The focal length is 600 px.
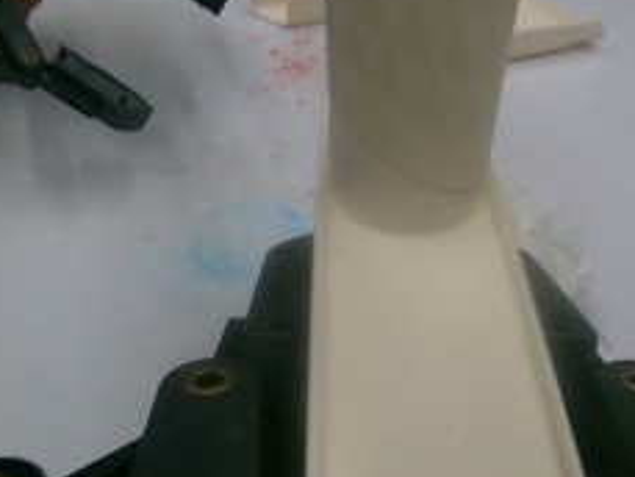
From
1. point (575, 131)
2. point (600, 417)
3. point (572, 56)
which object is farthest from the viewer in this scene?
point (572, 56)

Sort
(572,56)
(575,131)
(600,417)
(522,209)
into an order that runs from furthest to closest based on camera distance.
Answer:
(572,56)
(575,131)
(522,209)
(600,417)

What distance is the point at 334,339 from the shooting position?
0.257 feet

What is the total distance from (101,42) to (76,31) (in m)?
0.019

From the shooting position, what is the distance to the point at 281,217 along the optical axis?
0.826 feet

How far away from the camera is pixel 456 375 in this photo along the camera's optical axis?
7.4 centimetres

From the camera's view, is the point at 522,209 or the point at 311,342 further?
the point at 522,209

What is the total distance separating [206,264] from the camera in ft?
0.768

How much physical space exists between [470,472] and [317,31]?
0.330 metres

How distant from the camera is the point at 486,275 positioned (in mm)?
85

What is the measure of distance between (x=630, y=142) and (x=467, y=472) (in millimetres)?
277

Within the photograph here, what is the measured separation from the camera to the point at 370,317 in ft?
0.264

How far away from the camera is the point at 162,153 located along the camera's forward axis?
0.280 meters

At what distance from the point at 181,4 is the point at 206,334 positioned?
24.6 cm

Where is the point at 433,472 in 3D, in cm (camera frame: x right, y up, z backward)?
(1.3, -2.6, -6.5)

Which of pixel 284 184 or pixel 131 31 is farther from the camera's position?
pixel 131 31

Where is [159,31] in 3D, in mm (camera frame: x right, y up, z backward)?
(-90, 118, -356)

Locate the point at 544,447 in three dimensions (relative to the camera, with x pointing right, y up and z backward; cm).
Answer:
(2.6, -2.4, -6.6)

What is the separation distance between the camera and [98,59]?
33.5 cm

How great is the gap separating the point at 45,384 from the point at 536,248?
0.611 ft

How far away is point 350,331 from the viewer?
7.9 cm
